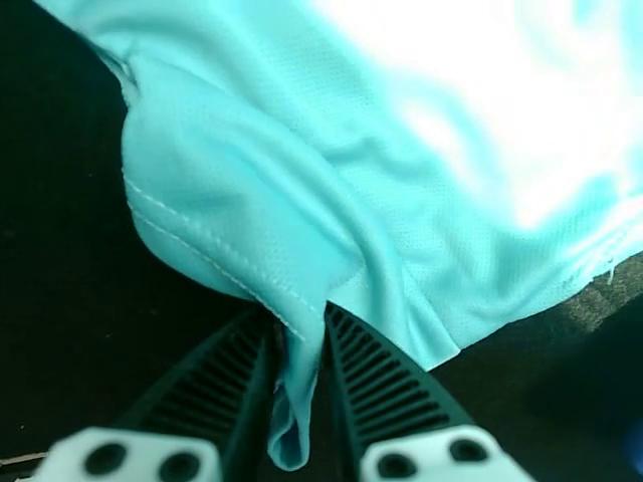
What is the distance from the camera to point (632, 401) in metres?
0.202

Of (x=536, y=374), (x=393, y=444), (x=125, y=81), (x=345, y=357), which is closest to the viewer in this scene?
(x=393, y=444)

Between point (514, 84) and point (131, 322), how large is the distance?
0.543ft

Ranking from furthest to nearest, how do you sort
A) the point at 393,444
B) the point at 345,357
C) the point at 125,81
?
the point at 125,81, the point at 345,357, the point at 393,444

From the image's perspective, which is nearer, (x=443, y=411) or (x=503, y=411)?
(x=443, y=411)

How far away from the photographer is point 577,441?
21.2 cm

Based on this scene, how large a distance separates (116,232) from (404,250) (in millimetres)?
105

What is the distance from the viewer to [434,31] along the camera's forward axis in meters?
0.136

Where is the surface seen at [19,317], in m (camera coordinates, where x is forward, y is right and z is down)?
(0.184, -0.120, 0.033)

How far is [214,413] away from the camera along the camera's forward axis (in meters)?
0.086

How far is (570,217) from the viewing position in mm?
155

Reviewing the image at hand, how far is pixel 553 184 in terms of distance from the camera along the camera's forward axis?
153 mm

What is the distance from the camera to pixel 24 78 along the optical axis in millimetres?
148

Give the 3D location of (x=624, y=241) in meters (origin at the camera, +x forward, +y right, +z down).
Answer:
(0.157, 0.106, 0.002)

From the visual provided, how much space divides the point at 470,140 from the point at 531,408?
0.428ft

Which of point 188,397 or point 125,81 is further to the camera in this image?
point 125,81

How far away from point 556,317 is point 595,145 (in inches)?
2.81

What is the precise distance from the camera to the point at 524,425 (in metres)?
0.208

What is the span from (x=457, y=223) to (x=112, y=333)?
0.468 feet

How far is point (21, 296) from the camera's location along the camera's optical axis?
18.0 cm

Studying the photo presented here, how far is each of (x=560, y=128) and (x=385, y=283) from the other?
7.6 cm

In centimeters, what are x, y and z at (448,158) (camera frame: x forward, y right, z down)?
(14.9, 4.3, -2.5)

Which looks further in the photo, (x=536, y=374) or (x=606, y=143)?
(x=536, y=374)
